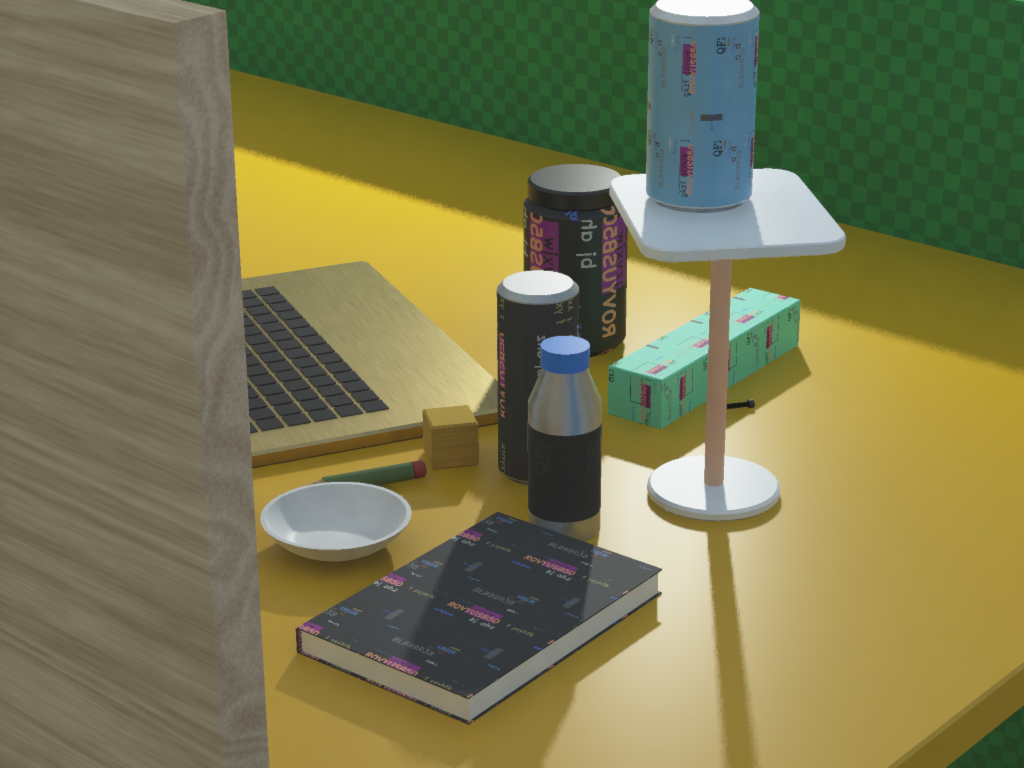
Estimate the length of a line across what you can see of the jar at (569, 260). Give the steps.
True size: about 7.6 cm
Endpoints: (524, 260), (626, 260)
Size in pixels = 626 - 524 = 102 px
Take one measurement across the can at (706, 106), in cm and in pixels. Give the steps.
True size: about 6.5 cm
Endpoints: (647, 105), (755, 107)
Size in pixels = sqrt((755 - 647)^2 + (107 - 105)^2) = 108 px
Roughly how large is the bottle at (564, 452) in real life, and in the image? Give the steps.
True size: about 12.4 cm
Endpoints: (564, 336), (564, 534)
Size in pixels = 534 - 336 = 198 px
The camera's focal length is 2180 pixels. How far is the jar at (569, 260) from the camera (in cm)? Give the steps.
Depth = focal length * true size / size in pixels = 2180 * 7.6 / 102 = 162.4 cm
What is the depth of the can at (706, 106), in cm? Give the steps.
Depth = focal length * true size / size in pixels = 2180 * 6.5 / 108 = 131.2 cm
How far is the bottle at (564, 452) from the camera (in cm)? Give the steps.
Depth = focal length * true size / size in pixels = 2180 * 12.4 / 198 = 136.5 cm
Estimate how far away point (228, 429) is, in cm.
67.9
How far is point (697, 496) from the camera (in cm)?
139.8
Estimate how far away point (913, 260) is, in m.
1.824
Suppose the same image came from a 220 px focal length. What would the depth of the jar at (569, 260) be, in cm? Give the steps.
Depth = focal length * true size / size in pixels = 220 * 7.6 / 102 = 16.4 cm
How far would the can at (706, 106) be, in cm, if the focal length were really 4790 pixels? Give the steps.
Depth = focal length * true size / size in pixels = 4790 * 6.5 / 108 = 288.3 cm
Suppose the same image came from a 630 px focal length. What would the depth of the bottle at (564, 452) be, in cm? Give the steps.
Depth = focal length * true size / size in pixels = 630 * 12.4 / 198 = 39.5 cm
